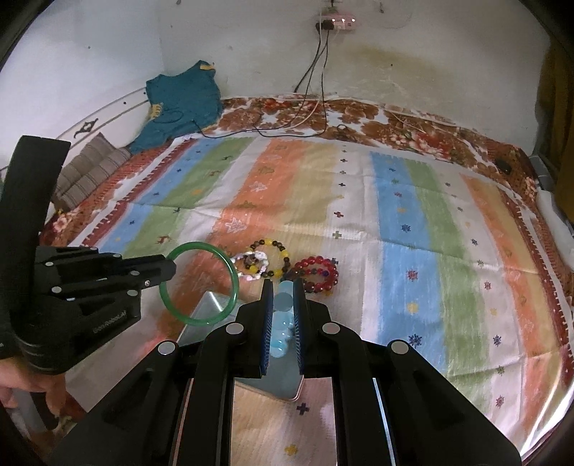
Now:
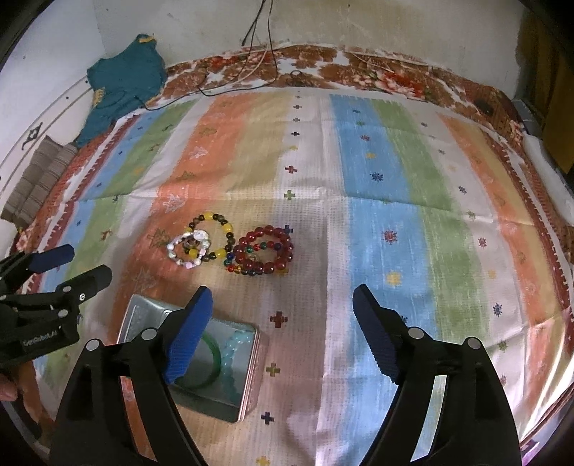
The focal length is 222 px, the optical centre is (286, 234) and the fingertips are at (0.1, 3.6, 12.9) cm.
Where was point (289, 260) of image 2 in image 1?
[334, 283]
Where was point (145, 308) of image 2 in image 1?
[208, 306]
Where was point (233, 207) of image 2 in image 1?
[289, 238]
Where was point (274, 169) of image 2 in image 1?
[325, 212]
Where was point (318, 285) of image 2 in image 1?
[355, 306]
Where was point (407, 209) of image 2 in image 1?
[427, 255]
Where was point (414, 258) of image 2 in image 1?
[430, 294]
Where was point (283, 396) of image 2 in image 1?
[319, 390]
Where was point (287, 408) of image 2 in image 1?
[322, 399]
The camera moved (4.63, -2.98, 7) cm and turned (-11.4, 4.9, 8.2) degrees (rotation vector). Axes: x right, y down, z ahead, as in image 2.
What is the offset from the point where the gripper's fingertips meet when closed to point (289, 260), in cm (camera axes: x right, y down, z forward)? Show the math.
In image 1: (334, 283)
Lens distortion: too large to triangulate
Depth: about 26.5 cm
Right of the camera = (x - centre x) * depth / focal length = (289 - 286) * 26.5 / 222 = 0.4 cm
Down from the camera = (y - centre y) * depth / focal length = (260 - 234) * 26.5 / 222 = 3.1 cm
From the fingertips = (right, down, depth) - fingertips = (0.4, 3.1, 26.5) - (0.1, 3.6, 12.9) = (0.3, -0.5, 13.6) cm
Would closing now pinch that exact spot? no
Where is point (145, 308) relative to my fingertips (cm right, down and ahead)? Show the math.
In image 1: (208, 306)
Lens distortion: too large to triangulate
Depth: about 19.4 cm
Right of the camera: about -15.3 cm
Down from the camera: about 8.1 cm
From the fingertips = (right, down, depth) - fingertips = (-15.3, 8.1, 19.4) - (0.1, 3.6, 12.9) = (-15.4, 4.5, 6.5) cm
Would closing now pinch that exact spot? no
